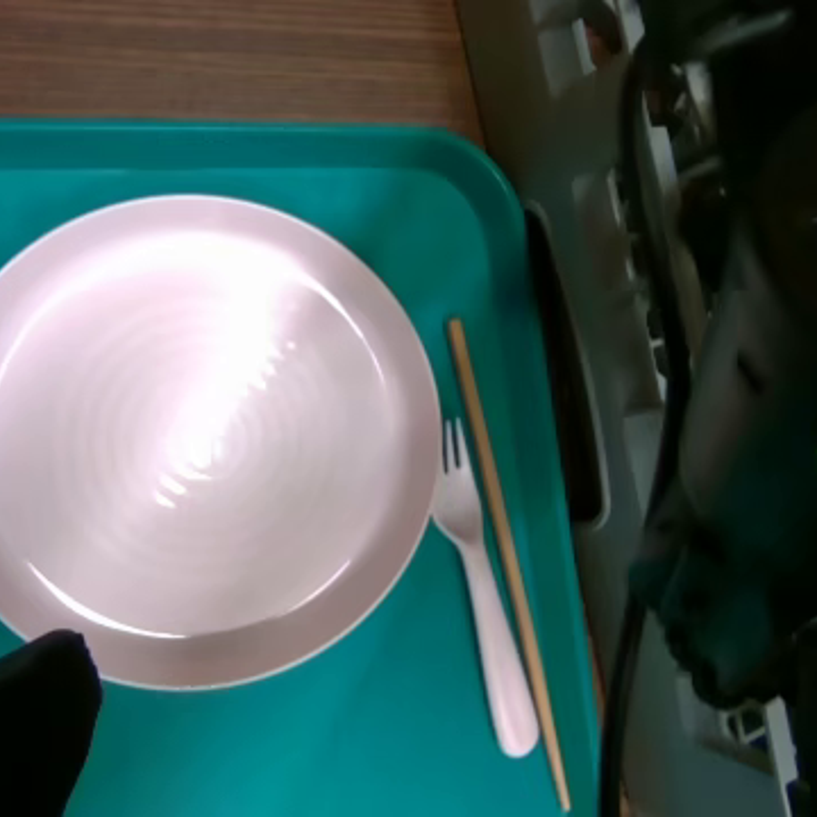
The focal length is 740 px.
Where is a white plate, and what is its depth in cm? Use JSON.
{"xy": [187, 423], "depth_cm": 29.0}
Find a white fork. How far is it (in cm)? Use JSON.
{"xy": [455, 500], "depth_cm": 33.1}
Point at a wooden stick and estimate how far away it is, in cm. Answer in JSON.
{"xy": [455, 325], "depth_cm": 33.8}
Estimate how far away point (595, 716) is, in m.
0.351
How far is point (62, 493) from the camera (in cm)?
27.0
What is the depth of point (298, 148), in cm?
31.4
